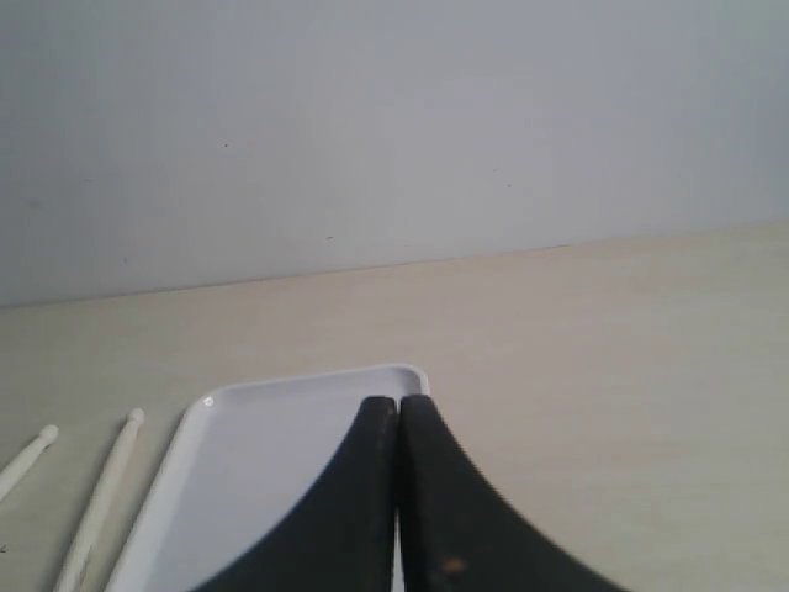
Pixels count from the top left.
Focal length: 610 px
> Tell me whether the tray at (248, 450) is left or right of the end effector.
left
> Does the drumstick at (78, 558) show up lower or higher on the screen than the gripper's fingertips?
lower
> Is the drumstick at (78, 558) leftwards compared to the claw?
yep
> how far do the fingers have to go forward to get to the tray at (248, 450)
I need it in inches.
~11 in
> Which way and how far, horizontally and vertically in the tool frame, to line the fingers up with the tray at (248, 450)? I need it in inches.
left 4 in, then down 8 in
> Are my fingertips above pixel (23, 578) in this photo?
yep
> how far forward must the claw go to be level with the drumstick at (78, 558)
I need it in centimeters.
~19 cm
